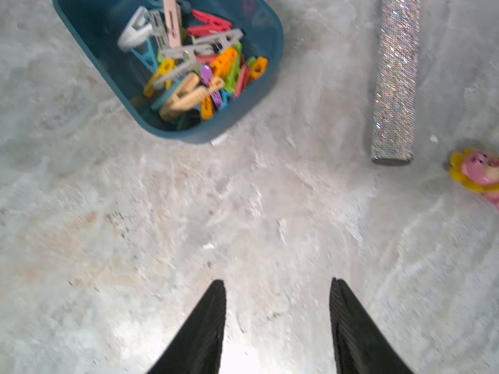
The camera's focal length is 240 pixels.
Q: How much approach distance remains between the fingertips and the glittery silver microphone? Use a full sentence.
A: Along where the gripper points, the separation between its tips and the glittery silver microphone is 21.1 cm.
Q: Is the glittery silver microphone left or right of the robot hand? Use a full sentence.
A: In the photo, the glittery silver microphone is found to the right of the gripper.
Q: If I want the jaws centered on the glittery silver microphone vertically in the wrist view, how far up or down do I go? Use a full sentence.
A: In the wrist camera image, the vertical offset of the glittery silver microphone from the gripper's pointing line is 5.2 cm up.
